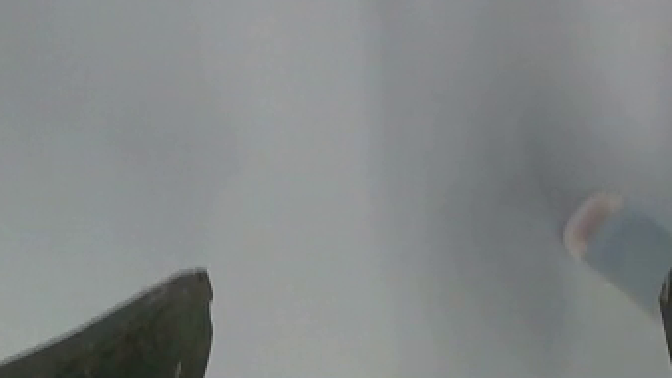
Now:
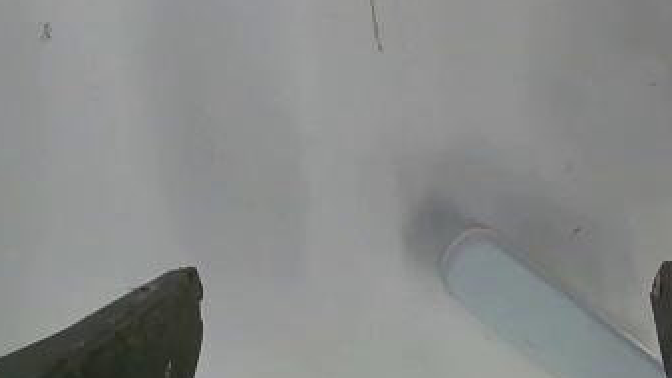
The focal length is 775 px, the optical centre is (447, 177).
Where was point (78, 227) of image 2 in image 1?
[139, 168]
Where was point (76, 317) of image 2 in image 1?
[130, 278]
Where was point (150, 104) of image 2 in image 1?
[241, 19]
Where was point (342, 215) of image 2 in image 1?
[461, 168]
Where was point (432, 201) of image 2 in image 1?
[558, 157]
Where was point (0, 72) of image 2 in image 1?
out of view
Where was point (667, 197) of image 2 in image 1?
out of view
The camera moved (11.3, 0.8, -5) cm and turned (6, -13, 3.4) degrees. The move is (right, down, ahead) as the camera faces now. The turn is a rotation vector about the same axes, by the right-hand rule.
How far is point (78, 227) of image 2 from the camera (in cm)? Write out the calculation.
Match in image 1: (139, 168)
Lens distortion: small
Corrected for the turn = (139, 168) rotated by (-6, 13, -3.4) degrees = (330, 260)
Shift in x = 330 - 78 = 252 px
Pixels from centre = 330 - 447 = -117 px
Depth = (focal length · move right - pixels from centre · move ahead) / shift = (775 · 11.3 - (-117) · (-5)) / 252 = (8757.5 - 585) / 252 = 8172.5 / 252 = 32.4 cm
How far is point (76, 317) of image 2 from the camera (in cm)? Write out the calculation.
Match in image 1: (130, 278)
Lens distortion: small
Corrected for the turn = (130, 278) rotated by (-6, 13, -3.4) degrees = (325, 366)
Shift in x = 325 - 76 = 249 px
Pixels from centre = 325 - 447 = -122 px
Depth = (focal length · move right - pixels from centre · move ahead) / shift = (775 · 11.3 - (-122) · (-5)) / 249 = (8757.5 - 610) / 249 = 8147.5 / 249 = 32.7 cm
